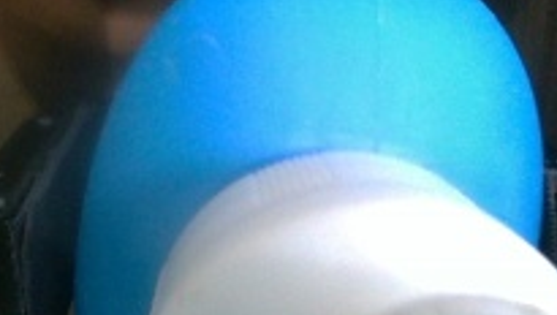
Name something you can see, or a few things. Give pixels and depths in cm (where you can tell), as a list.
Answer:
- white cap (370, 305)
- blue bottle (316, 82): 6.8 cm

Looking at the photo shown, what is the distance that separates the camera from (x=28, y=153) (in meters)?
0.077

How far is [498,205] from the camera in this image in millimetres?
76

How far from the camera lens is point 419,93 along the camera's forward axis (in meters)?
0.071

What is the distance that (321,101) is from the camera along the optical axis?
0.225 ft

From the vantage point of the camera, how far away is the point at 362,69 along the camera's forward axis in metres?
0.069

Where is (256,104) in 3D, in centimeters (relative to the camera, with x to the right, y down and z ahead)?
(-0.3, -0.6, 6.8)

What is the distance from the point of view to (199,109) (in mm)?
68

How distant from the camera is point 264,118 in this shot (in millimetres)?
68

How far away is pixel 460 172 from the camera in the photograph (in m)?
0.073

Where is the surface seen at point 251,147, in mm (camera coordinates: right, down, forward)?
(-3, -1, 68)
